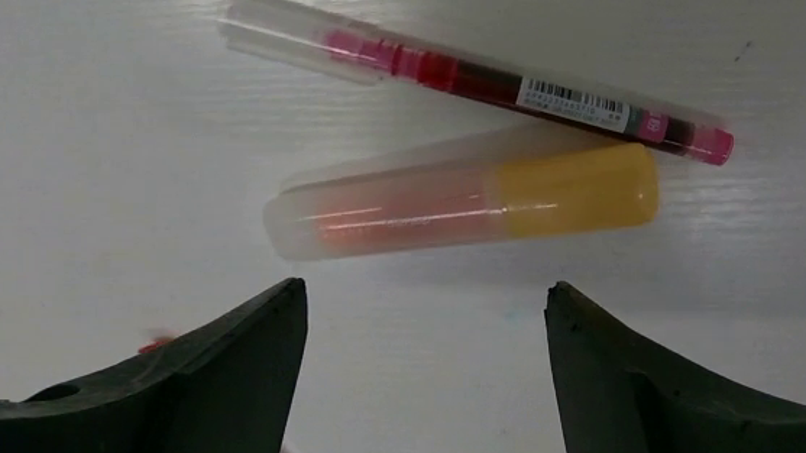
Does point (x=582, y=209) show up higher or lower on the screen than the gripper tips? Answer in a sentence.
Point (x=582, y=209) is higher in the picture.
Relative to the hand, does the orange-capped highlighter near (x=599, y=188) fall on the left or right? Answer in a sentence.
To bring the tool in line with the orange-capped highlighter near (x=599, y=188), nudge it right.
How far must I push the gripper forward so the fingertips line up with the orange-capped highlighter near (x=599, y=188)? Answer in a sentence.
The along-axis distance from the fingertips to the orange-capped highlighter near (x=599, y=188) works out to 2.2 cm.
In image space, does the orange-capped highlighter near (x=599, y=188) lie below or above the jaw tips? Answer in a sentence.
In the picture, the orange-capped highlighter near (x=599, y=188) is above the jaw tips.
